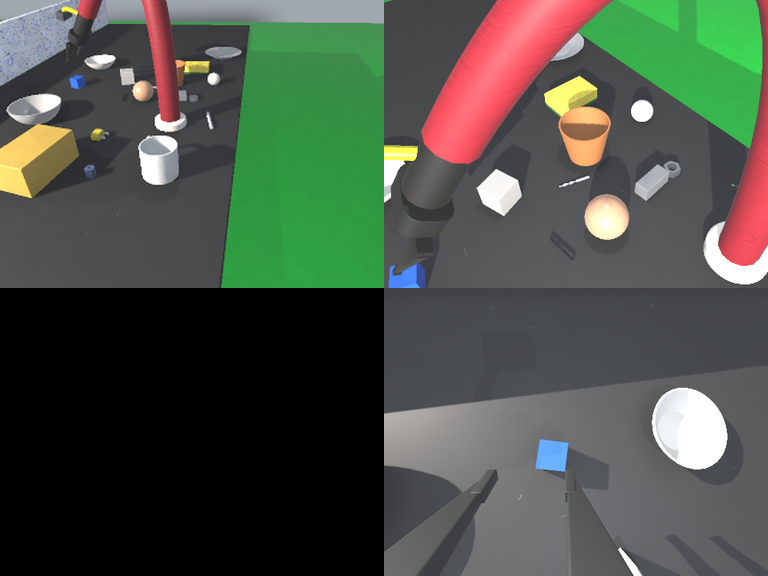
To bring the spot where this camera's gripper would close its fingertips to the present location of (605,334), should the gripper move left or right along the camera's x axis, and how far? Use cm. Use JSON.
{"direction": "right", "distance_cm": 8.6}

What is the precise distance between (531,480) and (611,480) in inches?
4.61

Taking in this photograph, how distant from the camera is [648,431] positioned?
26.9cm

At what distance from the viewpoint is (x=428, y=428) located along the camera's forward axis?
0.216m

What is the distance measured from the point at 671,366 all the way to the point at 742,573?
35.2 cm

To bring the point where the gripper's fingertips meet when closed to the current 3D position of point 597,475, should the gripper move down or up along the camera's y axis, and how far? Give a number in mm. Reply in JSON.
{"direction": "down", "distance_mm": 34}

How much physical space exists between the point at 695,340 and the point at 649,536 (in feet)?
1.233

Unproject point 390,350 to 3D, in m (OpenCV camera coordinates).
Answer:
(-0.263, -0.115, 0.228)

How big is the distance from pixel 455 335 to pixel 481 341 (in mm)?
38

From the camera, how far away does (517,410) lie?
0.789 ft

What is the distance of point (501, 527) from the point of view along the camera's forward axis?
20.7 centimetres

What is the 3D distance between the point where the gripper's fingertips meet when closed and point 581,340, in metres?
0.256

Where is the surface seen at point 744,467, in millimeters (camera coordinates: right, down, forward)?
(297, 63, 285)

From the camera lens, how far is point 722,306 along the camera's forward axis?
1.183ft

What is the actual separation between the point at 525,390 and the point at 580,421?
0.319ft

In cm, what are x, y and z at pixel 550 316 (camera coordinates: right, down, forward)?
(-4.5, -20.3, 28.2)

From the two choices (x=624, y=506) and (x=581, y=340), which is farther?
(x=581, y=340)

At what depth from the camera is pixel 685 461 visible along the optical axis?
0.245m

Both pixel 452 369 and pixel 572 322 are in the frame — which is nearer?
pixel 452 369

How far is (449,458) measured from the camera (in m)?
0.213

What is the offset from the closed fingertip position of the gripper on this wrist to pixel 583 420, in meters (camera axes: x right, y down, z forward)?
(0.045, -0.049, 0.136)

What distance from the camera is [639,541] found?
0.759 feet

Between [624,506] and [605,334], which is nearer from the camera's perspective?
[624,506]

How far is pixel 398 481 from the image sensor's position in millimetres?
199

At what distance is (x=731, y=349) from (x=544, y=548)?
0.505 m
